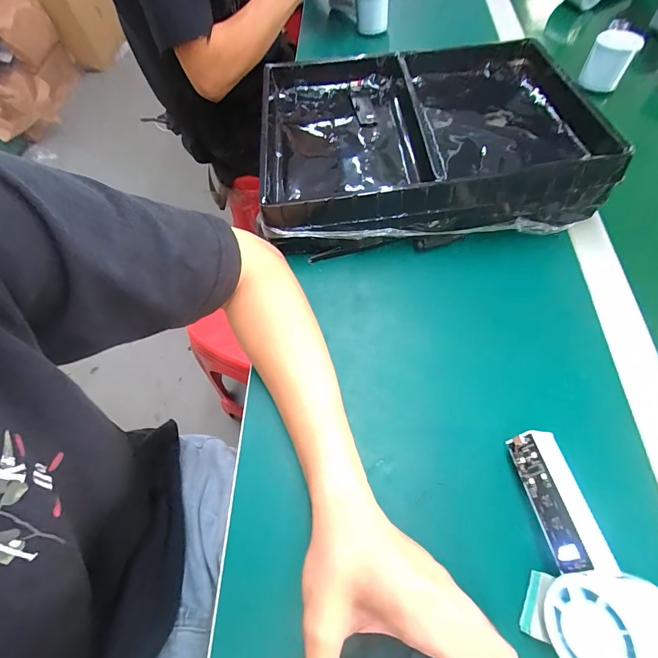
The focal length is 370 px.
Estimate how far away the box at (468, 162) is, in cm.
46.2
